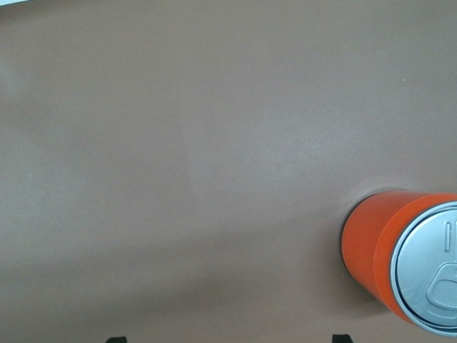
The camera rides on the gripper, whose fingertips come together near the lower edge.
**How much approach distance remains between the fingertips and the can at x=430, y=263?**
Close to 9.6 inches.

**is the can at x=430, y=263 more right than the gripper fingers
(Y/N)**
Y

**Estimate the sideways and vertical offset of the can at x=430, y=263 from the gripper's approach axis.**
The gripper should go 8.9 inches to the right and 1.1 inches down.

